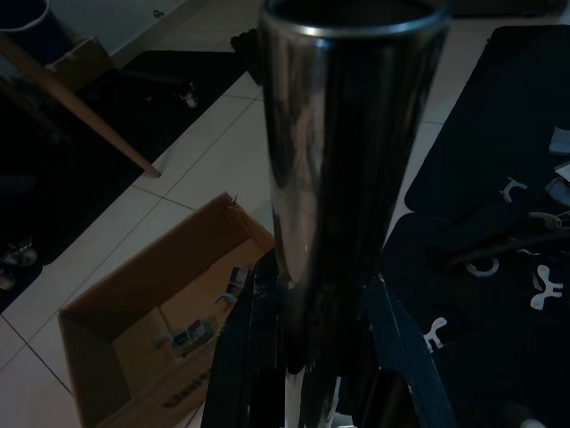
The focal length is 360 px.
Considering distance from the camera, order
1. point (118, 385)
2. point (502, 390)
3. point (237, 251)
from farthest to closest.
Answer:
point (237, 251) > point (118, 385) > point (502, 390)

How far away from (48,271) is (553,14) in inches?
65.17

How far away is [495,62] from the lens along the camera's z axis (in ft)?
3.227

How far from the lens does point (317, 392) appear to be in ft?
0.277

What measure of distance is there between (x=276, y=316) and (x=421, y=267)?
0.673 m

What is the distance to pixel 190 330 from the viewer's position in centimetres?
72.0

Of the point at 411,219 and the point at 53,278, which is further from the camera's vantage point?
the point at 53,278

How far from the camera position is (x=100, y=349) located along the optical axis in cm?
71.5

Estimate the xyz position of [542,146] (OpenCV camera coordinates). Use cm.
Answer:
(56.1, -15.8, 76.8)

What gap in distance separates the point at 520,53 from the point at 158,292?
114.4cm

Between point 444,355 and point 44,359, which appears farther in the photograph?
point 44,359

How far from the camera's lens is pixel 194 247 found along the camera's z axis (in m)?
0.778

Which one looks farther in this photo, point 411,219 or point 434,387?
point 411,219

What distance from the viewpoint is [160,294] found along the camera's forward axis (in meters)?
0.793

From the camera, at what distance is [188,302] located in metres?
0.785

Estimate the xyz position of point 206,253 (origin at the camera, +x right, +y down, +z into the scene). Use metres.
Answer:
(-0.186, 0.081, 0.804)

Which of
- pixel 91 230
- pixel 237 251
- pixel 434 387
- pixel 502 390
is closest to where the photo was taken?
pixel 434 387

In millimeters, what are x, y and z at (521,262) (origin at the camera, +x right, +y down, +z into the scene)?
(420, 79, 630)

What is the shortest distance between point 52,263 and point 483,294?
109.5 centimetres

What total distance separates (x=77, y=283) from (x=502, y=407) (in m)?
0.971

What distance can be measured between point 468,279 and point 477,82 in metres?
0.611

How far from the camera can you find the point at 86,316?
0.721m

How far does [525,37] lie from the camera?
1.011m
